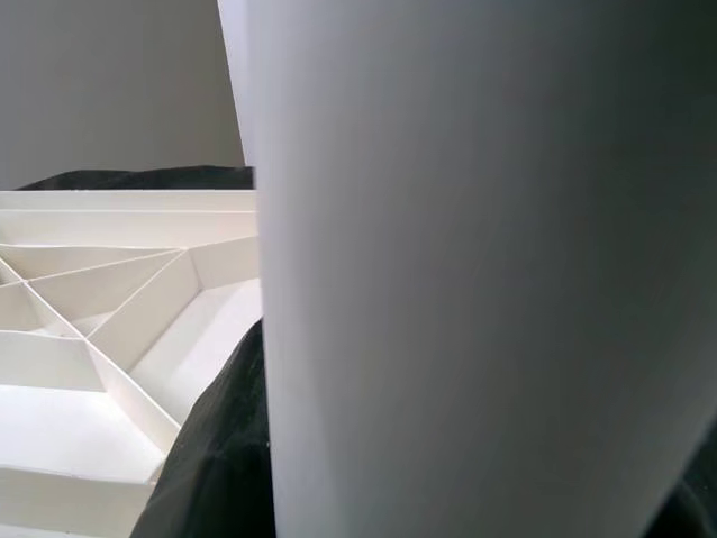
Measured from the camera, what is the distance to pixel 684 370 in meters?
0.06

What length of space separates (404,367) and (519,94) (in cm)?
3.6

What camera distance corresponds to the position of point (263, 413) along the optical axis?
0.226 feet

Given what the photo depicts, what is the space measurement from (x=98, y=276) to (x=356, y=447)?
23.3cm

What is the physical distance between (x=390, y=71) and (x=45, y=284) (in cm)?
24.7

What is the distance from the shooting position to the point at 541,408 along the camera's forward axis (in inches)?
2.37

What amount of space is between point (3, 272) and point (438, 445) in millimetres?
300

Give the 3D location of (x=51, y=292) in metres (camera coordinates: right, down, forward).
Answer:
(-0.160, 0.012, 0.235)

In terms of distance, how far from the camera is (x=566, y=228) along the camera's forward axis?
0.172ft

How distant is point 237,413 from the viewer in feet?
0.22

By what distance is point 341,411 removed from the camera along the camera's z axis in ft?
0.21

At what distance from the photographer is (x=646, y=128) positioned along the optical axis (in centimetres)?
4.8

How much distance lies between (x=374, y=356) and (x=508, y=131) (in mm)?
32

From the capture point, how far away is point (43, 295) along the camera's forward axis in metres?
0.23

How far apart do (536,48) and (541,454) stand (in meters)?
0.05

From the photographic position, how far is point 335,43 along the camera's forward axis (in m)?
0.05

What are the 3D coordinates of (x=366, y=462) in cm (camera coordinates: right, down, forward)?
(0.1, 2.8, 6.6)

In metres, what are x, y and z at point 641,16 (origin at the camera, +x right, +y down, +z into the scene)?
(0.028, -0.025, 0.045)
